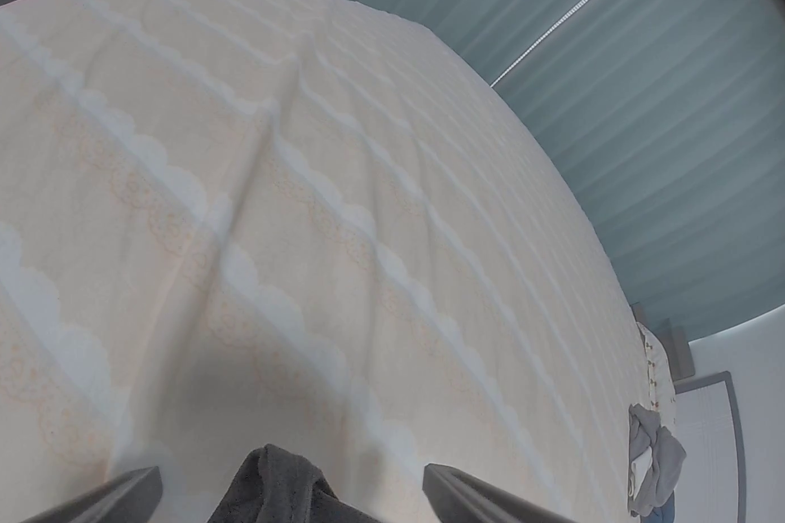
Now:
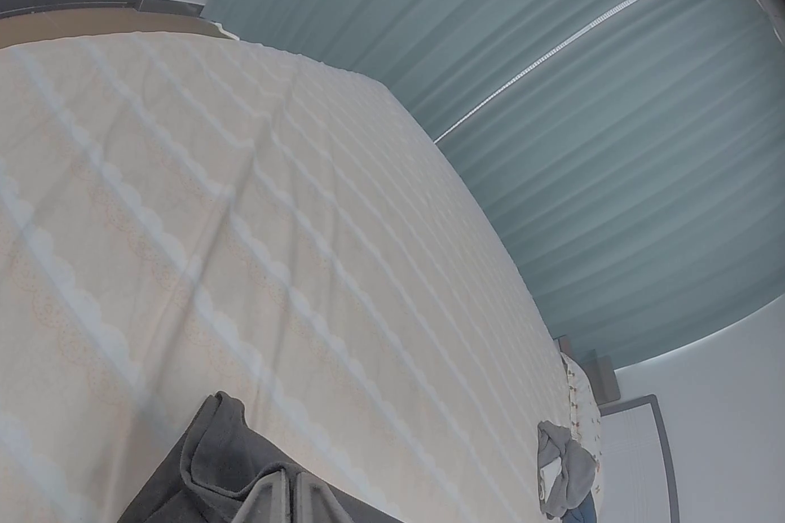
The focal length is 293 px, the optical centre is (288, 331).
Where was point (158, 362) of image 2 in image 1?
[162, 385]
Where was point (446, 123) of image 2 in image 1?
[498, 67]
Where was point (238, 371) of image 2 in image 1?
[308, 386]
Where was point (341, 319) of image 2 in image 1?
[448, 289]
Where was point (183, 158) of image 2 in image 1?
[199, 75]
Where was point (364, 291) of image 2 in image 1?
[468, 249]
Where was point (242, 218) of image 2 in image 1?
[292, 144]
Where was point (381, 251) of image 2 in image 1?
[476, 197]
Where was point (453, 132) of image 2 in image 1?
[507, 76]
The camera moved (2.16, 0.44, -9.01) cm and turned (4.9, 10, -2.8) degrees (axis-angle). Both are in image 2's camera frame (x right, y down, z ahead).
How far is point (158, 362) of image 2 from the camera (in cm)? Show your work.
Match in image 1: (162, 385)
Lens distortion: small
Corrected for the turn = (162, 385) rotated by (-4.9, -10, 2.8) degrees = (89, 410)
Parallax in x = 89 - 158 = -69 px
Pixels from centre = 89 - 288 = -199 px
Depth = (focal length * move right - pixels from centre * move ahead) / parallax = (293 * 2.16 - (-199) * (-9.01)) / (-69) = (632.88 - 1792.99) / (-69) = -1160.11 / (-69) = 16.8 cm
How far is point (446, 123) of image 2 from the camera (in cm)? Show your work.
Match in image 1: (498, 67)
Lens distortion: too large to triangulate
Depth: about 109.8 cm
